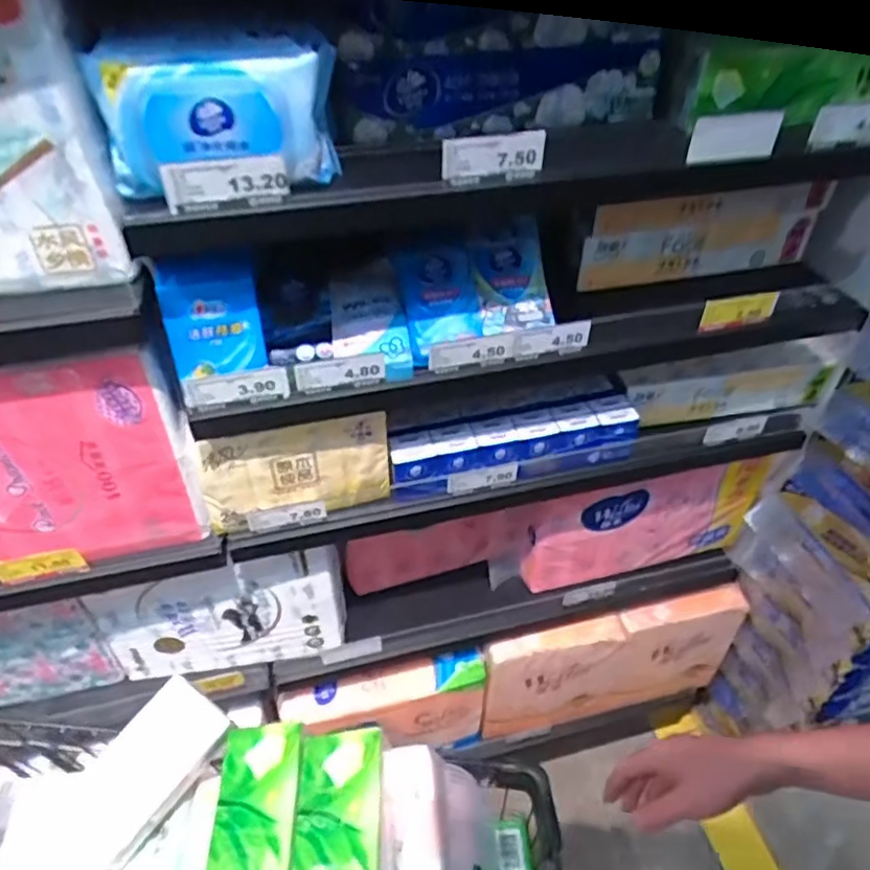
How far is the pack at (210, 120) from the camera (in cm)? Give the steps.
Edges: (81, 70), (335, 57)
Physical size ≈ 20.1 cm
Size in pixels = √((335 - 81)² + (70 - 57)²) = 254 px
Focal length ≈ 660 px
Depth = focal length · physical size / size in pixels = 660 · 20.1 / 254 = 52.2 cm
